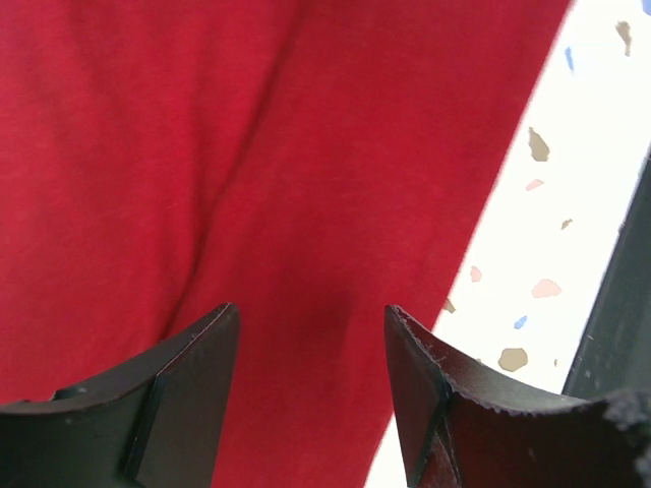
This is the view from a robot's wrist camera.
- Depth estimate for the spot at (153, 80), please. [centimeters] No need to be exact. Don't use digits.
- Sixteen centimetres
- How far does the camera sit from the spot at (577, 452), in centimeters? No need to be exact. Don't use digits.
- Four centimetres
- Find the depth of the spot at (452, 192). [centimeters] No need to be exact. Don't use digits.
- Nineteen centimetres
- Which one is deeper in the image, the spot at (363, 344) or the spot at (102, 181)?
- The spot at (363, 344)
- I'd like the distance from the camera to the spot at (324, 328). [centimeters] No need to be exact. Don't use digits.
- Eighteen centimetres
- How far into the scene is the spot at (433, 285), counting from the camera, in centimeters? No need to be exact. Don't use digits.
- Nineteen centimetres
